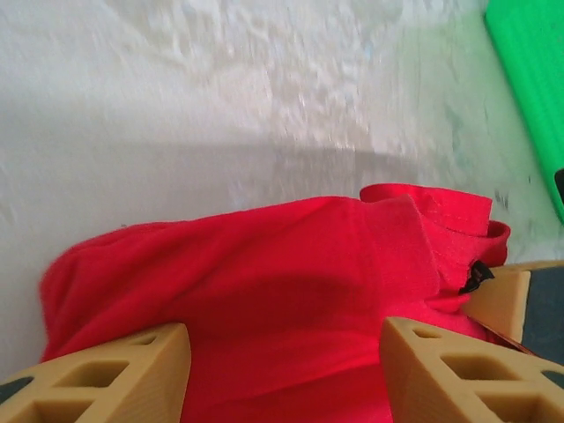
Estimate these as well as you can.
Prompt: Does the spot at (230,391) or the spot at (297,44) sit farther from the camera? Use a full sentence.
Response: In this photo, of the spot at (230,391) and the spot at (297,44), the more distant one is the spot at (297,44).

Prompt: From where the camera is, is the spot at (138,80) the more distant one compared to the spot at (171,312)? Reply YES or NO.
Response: YES

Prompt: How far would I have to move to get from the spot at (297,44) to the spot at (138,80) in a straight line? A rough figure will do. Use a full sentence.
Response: Measured point to point, the spot at (297,44) and the spot at (138,80) are 10 cm apart.

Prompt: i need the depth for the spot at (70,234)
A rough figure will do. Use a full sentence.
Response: Looking through the camera, the spot at (70,234) is about 10 cm away.

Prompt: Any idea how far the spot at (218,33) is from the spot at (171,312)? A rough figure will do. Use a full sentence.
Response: The spot at (218,33) and the spot at (171,312) are 13 cm apart.

